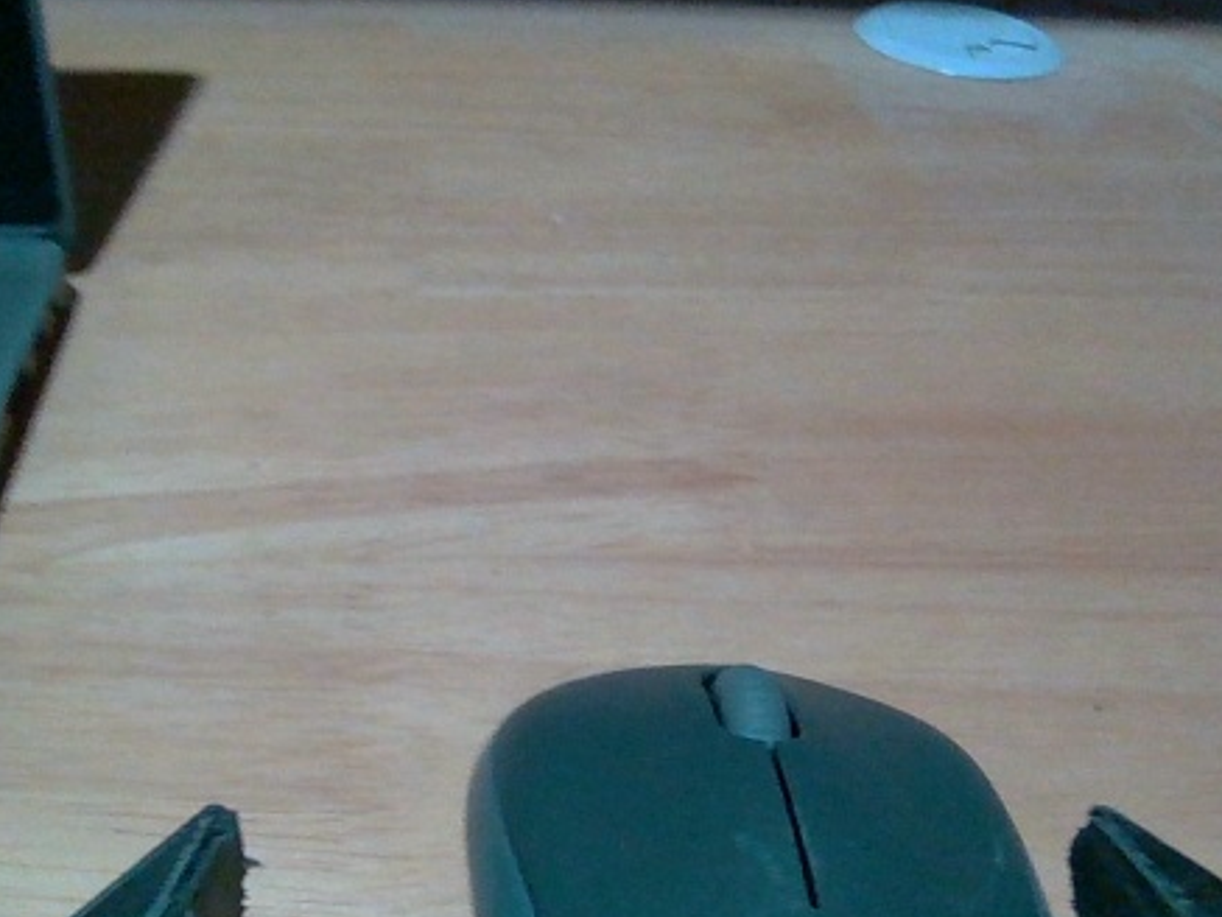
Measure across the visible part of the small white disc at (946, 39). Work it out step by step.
Real size ≈ 7.0 cm
Opposite edges: (853, 29), (1061, 52)
Size in pixels = √((1061 - 853)² + (52 - 29)²) = 209 px
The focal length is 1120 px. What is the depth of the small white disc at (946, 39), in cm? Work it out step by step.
Distance from the camera = focal length · real size / size in pixels = 1120 · 7.0 / 209 = 37.5 cm
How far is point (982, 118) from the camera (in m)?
0.329
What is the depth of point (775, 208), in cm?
27.7
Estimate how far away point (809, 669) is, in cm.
16.6
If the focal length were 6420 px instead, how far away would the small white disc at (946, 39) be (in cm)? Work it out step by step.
Distance from the camera = focal length · real size / size in pixels = 6420 · 7.0 / 209 = 215.0 cm
